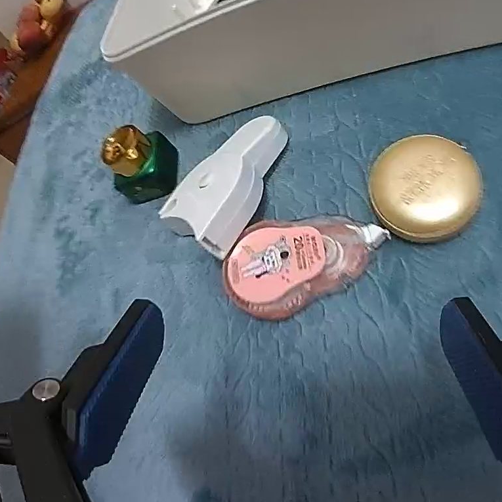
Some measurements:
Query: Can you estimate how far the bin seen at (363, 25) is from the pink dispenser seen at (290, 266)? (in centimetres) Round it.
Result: 13 centimetres
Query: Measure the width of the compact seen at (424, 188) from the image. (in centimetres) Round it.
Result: 5 centimetres
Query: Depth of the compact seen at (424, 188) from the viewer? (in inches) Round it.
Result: 7 inches
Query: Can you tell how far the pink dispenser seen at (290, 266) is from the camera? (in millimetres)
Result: 178 millimetres
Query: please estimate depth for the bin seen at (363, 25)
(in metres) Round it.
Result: 0.20 metres
